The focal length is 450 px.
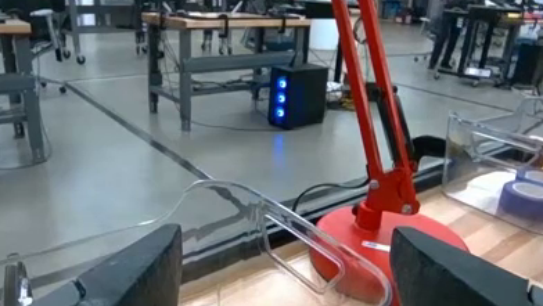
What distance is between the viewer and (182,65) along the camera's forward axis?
324.3cm

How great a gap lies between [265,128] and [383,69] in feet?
10.835

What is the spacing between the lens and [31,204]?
2.320m

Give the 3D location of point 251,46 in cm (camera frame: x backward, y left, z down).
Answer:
(-375.3, 17.0, -87.4)

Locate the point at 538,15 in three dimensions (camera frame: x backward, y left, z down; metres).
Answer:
(-4.494, -2.573, -1.319)

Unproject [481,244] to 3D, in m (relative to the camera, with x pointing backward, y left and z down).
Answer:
(-0.475, -0.220, 0.097)

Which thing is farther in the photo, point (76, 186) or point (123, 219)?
point (76, 186)

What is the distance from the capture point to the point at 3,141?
313.5 centimetres

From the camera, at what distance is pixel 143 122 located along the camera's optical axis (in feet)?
11.822

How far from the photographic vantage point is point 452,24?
479.1 centimetres

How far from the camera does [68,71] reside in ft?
14.736

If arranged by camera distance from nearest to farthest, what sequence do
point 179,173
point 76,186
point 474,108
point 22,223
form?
point 22,223, point 76,186, point 179,173, point 474,108

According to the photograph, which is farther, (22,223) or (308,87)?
(308,87)

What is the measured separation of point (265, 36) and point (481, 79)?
245.4 centimetres

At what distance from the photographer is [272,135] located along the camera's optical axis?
355.2 cm

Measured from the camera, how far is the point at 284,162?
3026mm

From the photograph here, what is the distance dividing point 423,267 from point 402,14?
526.1 cm

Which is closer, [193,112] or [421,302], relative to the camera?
[421,302]

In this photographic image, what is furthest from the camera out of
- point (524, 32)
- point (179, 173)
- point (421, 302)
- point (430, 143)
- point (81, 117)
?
point (524, 32)

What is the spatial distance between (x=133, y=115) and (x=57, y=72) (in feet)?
4.222

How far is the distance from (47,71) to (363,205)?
4.723 meters

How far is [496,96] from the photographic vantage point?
440.7 cm

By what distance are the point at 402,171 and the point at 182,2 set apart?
3.237 metres
